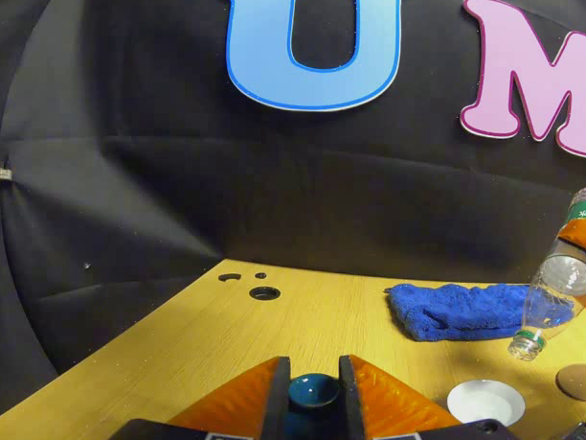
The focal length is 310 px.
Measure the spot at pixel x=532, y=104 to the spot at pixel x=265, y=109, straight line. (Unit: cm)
around 44.3 centimeters
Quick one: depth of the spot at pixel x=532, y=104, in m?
around 0.348 meters
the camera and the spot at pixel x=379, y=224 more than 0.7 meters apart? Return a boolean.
false
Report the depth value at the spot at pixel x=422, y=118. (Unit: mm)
around 414 millimeters
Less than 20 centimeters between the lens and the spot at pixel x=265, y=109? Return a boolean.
false
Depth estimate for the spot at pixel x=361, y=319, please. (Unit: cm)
around 43.5 centimeters
